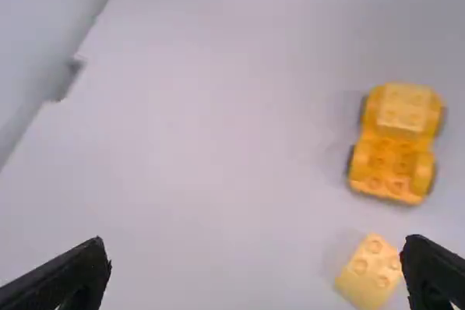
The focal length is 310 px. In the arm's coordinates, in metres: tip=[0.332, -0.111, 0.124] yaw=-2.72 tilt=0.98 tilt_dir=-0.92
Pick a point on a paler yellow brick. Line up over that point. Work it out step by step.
Paler yellow brick: pixel (403, 107)
Going straight down, the gripper lands at: (323, 281)
Offset right in the picture ~ 0.078 m
Offset up in the picture ~ 0.116 m
Picture right, in the arm's axes = (cos(yaw), sin(yaw)) = (cos(-2.72), sin(-2.72)) = (-0.912, -0.409)
Picture up, in the arm's axes = (-sin(yaw), cos(yaw)) = (0.409, -0.912)
Move = offset right * picture right + offset up * picture up = 0.078 * (-0.912, -0.409) + 0.116 * (0.409, -0.912) = (-0.024, -0.138) m
Target = tip + move = (0.332, -0.111) + (-0.024, -0.138) = (0.308, -0.249) m
Distance to move = sqrt((-0.024)**2 + (-0.138)**2) = 0.140 m
Lined up already (within 0.02 m)? 0.140 >= 0.02, so no
